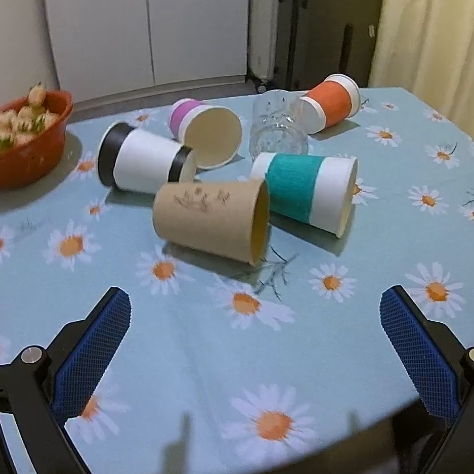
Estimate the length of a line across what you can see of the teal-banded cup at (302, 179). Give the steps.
Actual size ~ 5.9 cm
Opposite edges: (296, 220), (306, 155)
Size in the image = sqrt((306 - 296)**2 + (220 - 155)**2) = 66 px
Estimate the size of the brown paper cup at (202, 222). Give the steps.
Actual size ~ 10.3 cm
Opposite edges: (153, 222), (267, 222)
Size in the image = 267 - 153 = 114 px
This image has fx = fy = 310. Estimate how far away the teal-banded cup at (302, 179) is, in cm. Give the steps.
Depth = focal length * actual size / size in the image = 310 * 5.9 / 66 = 27.7 cm
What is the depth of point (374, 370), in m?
0.197
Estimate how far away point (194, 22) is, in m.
1.350
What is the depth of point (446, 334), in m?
0.075
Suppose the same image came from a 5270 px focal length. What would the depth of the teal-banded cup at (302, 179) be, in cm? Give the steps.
Depth = focal length * actual size / size in the image = 5270 * 5.9 / 66 = 471.1 cm
